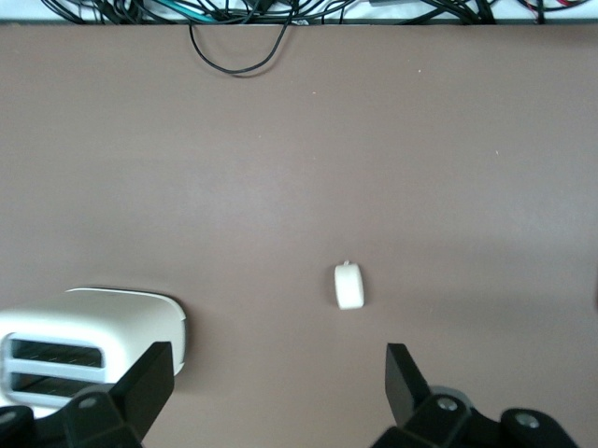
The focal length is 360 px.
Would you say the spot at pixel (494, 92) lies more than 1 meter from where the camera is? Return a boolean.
false
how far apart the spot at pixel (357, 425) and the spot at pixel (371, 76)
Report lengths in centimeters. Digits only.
51.8
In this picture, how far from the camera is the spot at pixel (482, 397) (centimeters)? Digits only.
51.6
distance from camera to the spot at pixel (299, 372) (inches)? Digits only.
21.7
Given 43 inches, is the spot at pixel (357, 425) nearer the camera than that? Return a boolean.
true
